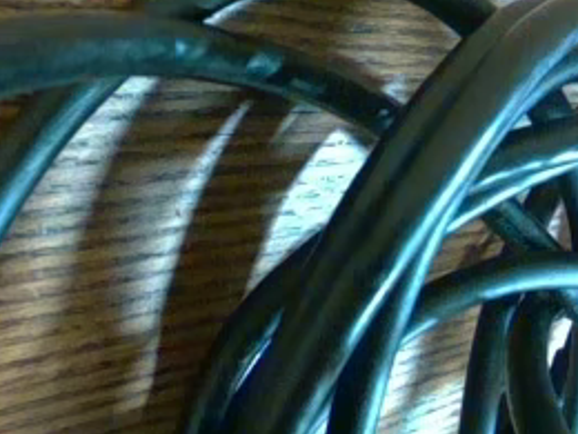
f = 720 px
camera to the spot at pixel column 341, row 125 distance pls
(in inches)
about 3.9 in
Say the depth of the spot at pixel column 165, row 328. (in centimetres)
about 9.2 cm
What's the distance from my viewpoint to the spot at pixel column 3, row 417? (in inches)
about 3.2 in
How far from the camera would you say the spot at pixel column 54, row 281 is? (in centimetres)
about 8.0 cm
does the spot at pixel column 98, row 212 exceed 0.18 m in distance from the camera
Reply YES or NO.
NO
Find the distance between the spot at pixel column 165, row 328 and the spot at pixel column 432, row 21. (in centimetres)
about 5.7 cm
